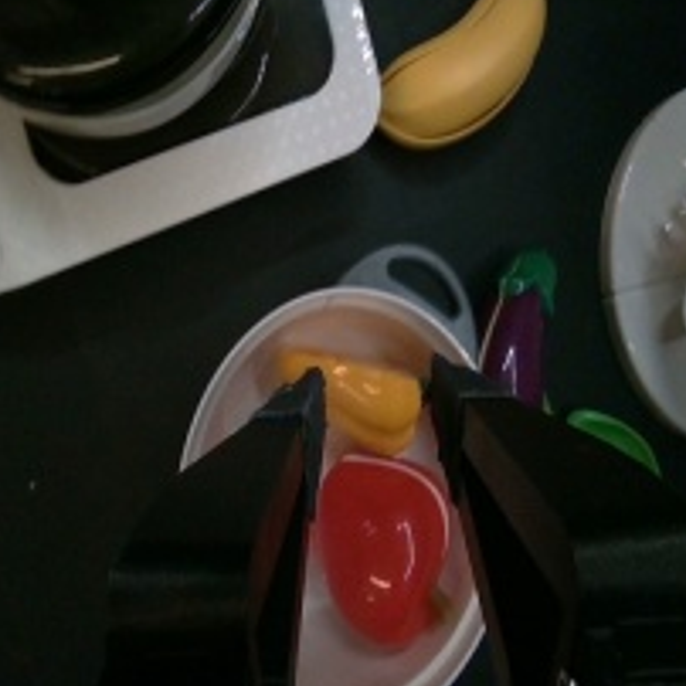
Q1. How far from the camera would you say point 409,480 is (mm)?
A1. 208

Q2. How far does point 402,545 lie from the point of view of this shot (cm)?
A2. 20

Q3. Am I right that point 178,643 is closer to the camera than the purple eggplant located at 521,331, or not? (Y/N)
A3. Y

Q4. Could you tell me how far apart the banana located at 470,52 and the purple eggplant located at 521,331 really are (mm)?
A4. 94

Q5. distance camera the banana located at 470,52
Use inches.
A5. 9

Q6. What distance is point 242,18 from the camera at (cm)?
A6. 17

